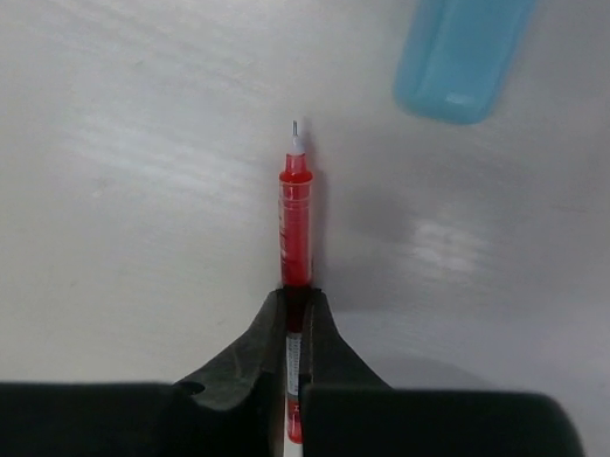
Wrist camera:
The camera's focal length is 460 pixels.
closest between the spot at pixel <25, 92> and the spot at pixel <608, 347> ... the spot at pixel <25, 92>
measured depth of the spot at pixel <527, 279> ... 0.137 m
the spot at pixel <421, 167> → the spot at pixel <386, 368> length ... 0.076 m
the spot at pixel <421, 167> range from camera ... 0.123 m
